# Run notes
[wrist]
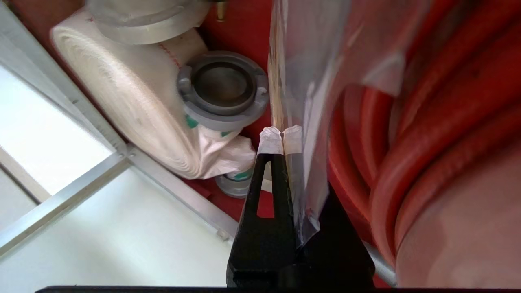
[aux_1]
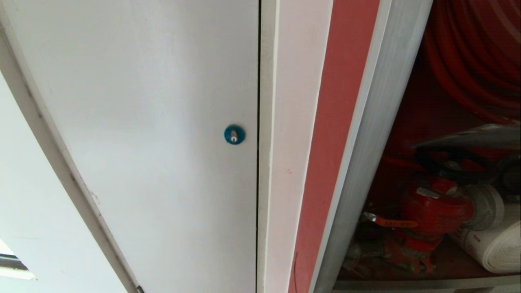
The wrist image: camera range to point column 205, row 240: 44.5 cm
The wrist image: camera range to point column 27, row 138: 64.9 cm
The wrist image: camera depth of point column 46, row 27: 32.7 cm
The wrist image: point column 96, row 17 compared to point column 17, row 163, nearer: point column 96, row 17
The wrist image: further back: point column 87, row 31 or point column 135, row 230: point column 135, row 230
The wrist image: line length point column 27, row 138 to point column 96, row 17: 62.9 cm
